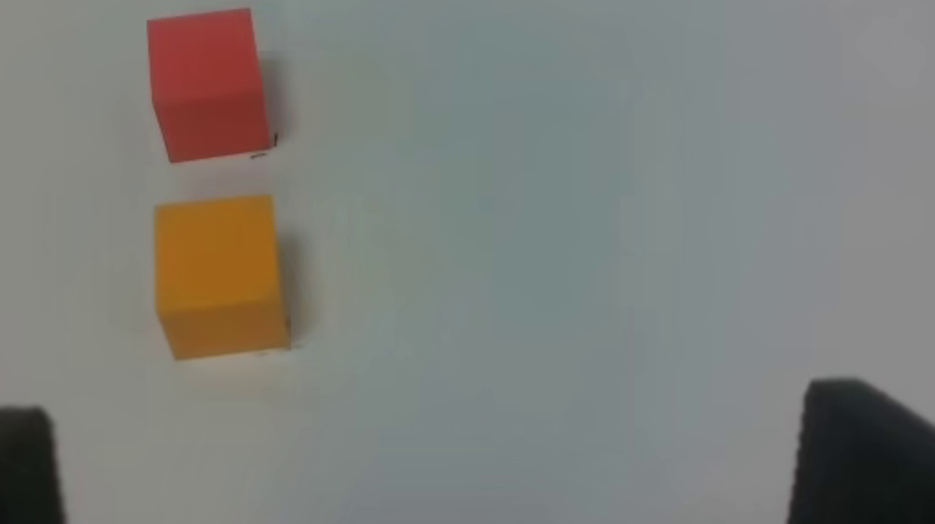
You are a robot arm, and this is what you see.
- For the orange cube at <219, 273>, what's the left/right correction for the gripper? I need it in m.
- Approximately 0.05 metres left.
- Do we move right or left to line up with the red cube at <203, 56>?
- left
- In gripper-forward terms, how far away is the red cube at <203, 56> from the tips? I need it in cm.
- 29 centimetres from the fingertips.
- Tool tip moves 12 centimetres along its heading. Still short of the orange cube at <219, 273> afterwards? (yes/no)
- Yes
